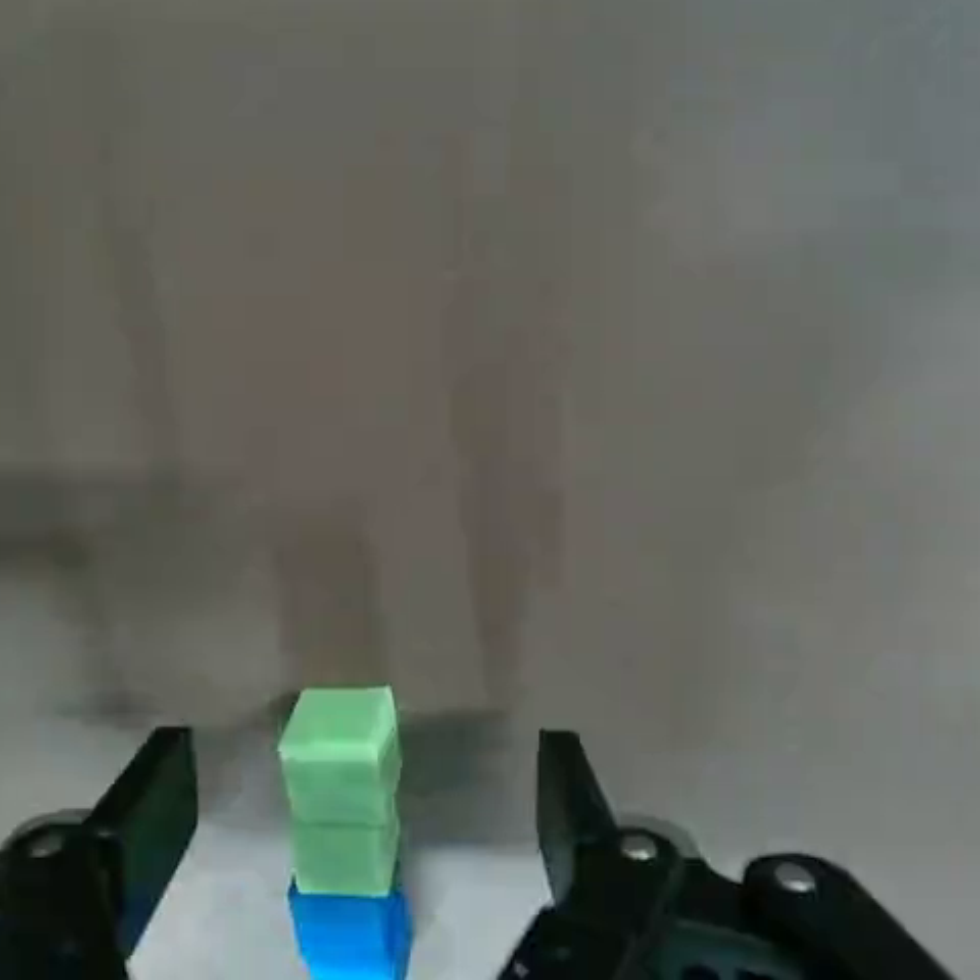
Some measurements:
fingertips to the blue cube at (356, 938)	0.040 meters
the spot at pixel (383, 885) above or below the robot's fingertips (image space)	below
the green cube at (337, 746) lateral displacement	left: 0.005 meters
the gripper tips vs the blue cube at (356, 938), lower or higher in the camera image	higher
